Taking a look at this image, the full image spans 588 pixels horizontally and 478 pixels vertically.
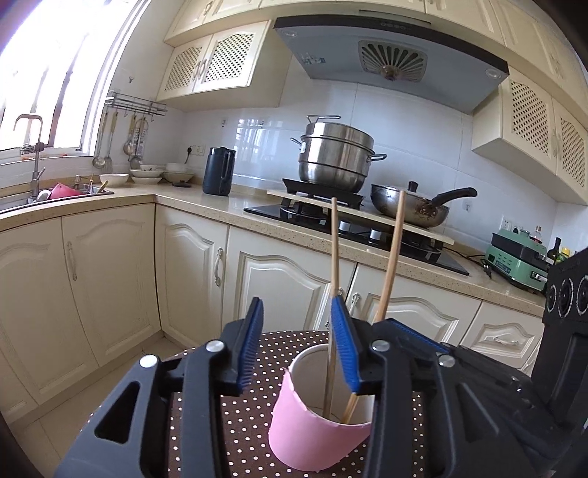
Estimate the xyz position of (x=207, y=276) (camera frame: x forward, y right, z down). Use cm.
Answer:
(76.1, -31.5, 11.1)

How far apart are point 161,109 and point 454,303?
68.94 inches

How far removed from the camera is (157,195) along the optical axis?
0.759 meters

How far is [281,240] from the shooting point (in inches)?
24.53

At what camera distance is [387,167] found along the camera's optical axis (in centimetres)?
97.4

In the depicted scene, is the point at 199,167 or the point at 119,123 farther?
the point at 199,167

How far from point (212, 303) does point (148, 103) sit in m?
1.248

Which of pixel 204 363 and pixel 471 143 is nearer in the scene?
pixel 204 363

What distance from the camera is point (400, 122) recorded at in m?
0.896

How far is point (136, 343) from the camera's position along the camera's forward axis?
2.642 ft

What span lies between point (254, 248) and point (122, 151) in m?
1.078

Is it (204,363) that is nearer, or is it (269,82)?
(204,363)

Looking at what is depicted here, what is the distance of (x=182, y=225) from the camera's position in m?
0.748

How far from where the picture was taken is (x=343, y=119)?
3.256ft

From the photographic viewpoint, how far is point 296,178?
1.150 m

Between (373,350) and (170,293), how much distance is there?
39.50 inches

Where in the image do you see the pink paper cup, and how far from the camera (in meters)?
[305,434], 0.110 meters

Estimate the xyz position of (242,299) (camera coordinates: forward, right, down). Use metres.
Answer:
(0.726, -0.178, 0.181)
